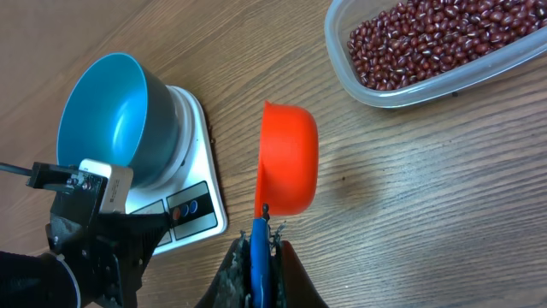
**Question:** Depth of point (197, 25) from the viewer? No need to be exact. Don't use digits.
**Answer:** forty-two centimetres

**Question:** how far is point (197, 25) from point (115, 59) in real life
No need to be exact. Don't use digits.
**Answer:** fifteen centimetres

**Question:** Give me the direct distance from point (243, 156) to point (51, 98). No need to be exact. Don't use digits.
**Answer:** fifty-four centimetres

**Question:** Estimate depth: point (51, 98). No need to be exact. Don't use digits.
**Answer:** sixty centimetres

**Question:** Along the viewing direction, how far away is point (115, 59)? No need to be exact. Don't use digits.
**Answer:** thirty-two centimetres

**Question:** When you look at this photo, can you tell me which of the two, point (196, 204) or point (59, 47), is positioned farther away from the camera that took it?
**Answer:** point (59, 47)

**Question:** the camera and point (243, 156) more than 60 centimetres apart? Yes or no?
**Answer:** no

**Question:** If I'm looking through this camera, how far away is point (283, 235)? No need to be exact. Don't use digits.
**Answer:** twenty-nine centimetres

